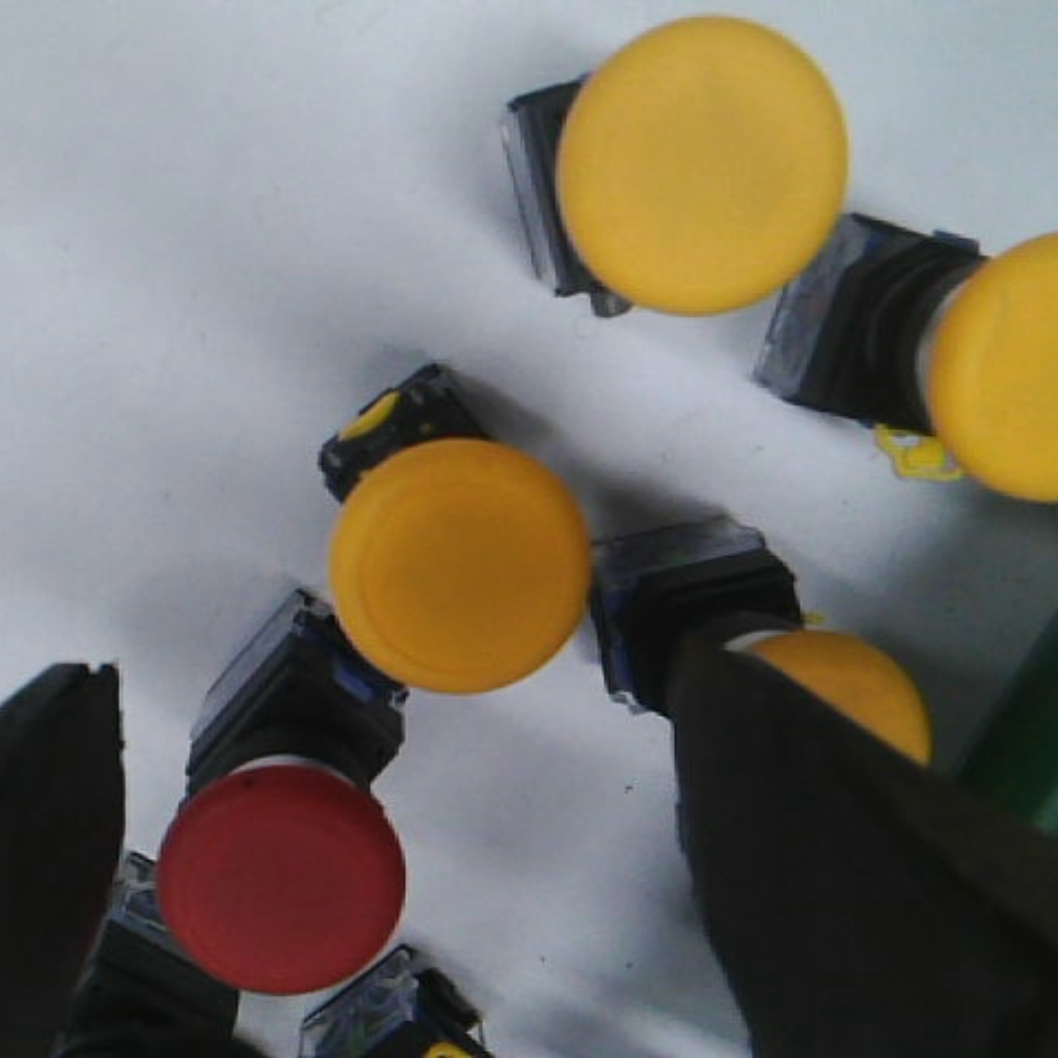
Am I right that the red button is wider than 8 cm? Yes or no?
No

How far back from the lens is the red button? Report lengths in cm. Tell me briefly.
Maybe 16.6 cm.

